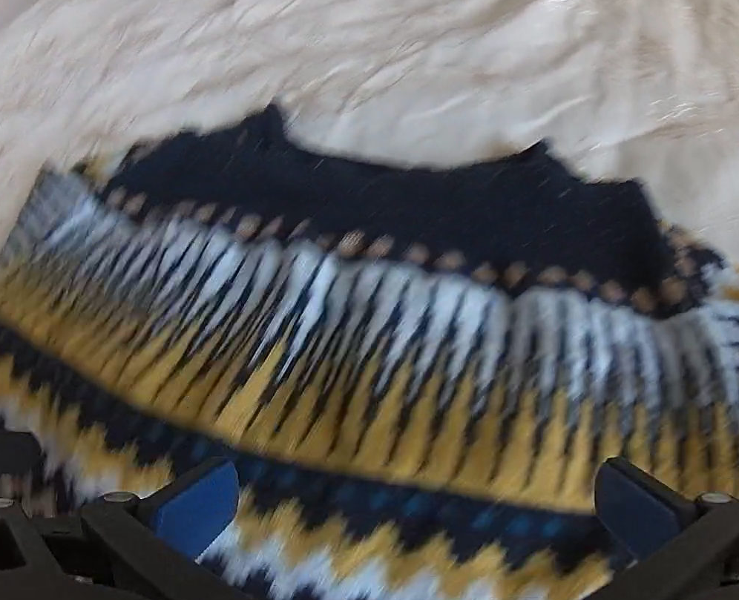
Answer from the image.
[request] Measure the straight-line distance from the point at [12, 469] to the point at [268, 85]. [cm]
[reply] About 29.0 cm apart.
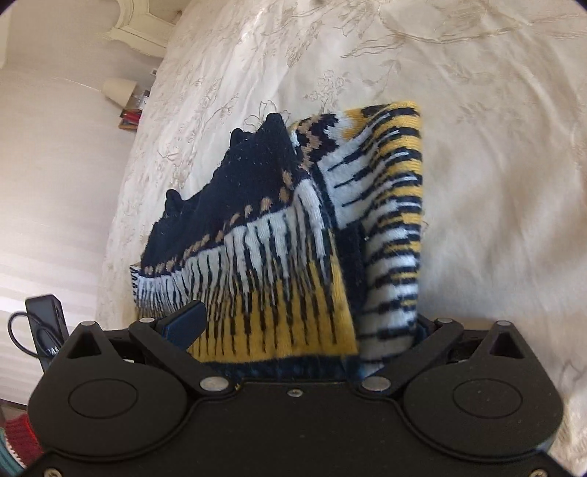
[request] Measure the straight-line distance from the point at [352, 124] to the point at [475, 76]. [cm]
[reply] About 7.7 cm apart.
